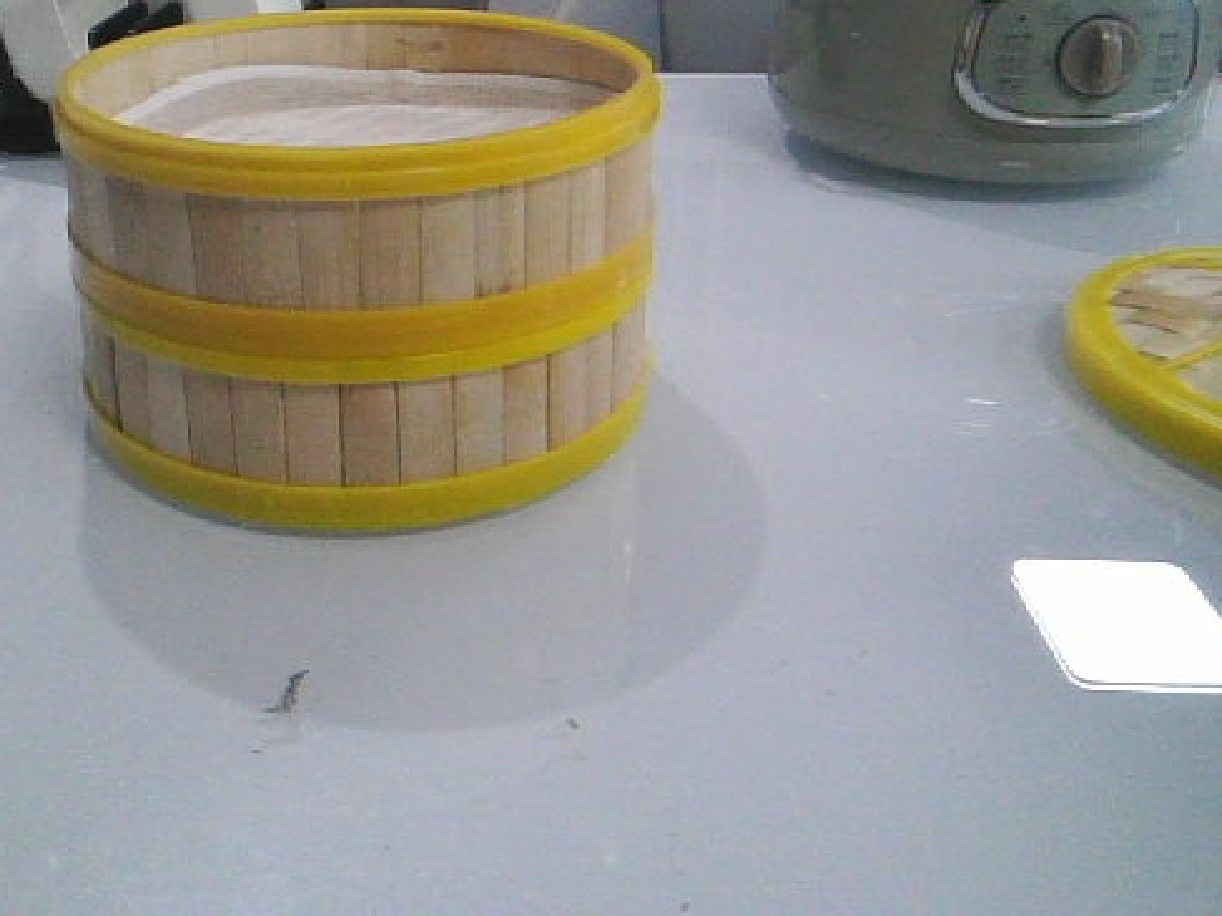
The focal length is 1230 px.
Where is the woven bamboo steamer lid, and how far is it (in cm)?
(1165, 335), 47.6 cm
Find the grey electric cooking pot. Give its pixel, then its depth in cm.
(899, 58), 66.8 cm
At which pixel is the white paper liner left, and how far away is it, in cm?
(279, 101), 54.1 cm
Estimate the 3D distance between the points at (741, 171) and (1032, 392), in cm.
28.8
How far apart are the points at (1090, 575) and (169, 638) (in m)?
0.282
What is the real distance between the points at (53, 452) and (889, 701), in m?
0.296
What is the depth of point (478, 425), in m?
0.395
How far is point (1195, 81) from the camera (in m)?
0.664
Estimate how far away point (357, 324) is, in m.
0.376
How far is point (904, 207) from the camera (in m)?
0.692
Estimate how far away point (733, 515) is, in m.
0.414
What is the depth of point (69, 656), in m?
0.353
